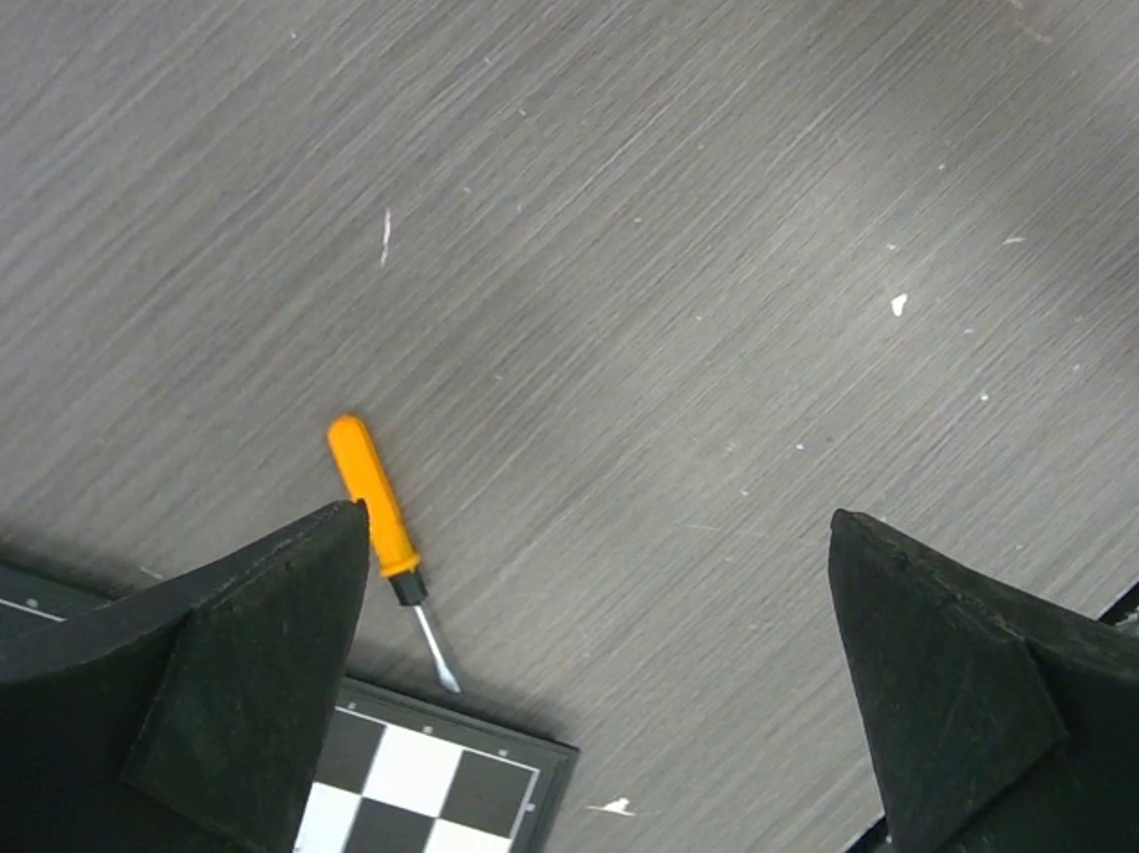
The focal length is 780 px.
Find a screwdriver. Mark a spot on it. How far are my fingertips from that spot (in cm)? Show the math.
Where the fingertips would meet: pixel (596, 519), depth ≈ 14.9 cm
Screwdriver: pixel (352, 446), depth ≈ 34.8 cm
Ahead = object depth - fingertip depth = 34.8 - 14.9 = 19.9 cm
Right of the fingertips ≈ -11.2 cm
Down from the fingertips ≈ -0.9 cm
Straight-line distance = √(ahead² + right² + down²) = √(19.9² + (-11.2)² + (-0.9)²) = 22.9 cm
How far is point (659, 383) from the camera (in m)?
0.367
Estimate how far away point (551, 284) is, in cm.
35.9
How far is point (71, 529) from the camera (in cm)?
35.1
